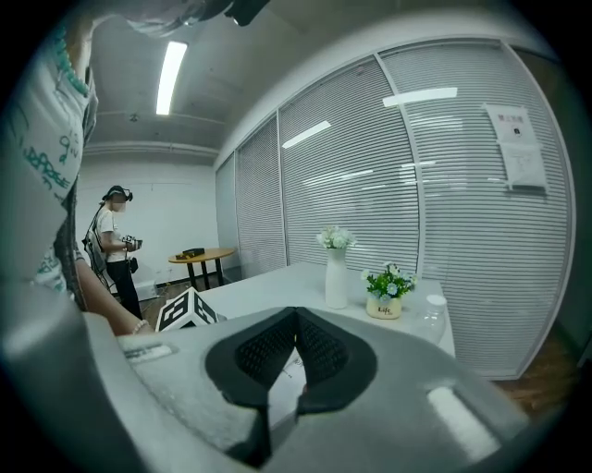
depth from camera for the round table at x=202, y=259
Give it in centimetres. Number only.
157.6
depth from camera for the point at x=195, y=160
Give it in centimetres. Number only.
260.3
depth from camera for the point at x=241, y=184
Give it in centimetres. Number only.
194.7
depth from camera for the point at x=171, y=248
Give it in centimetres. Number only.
234.3
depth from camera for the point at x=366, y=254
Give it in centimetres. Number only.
87.7
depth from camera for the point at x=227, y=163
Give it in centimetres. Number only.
233.1
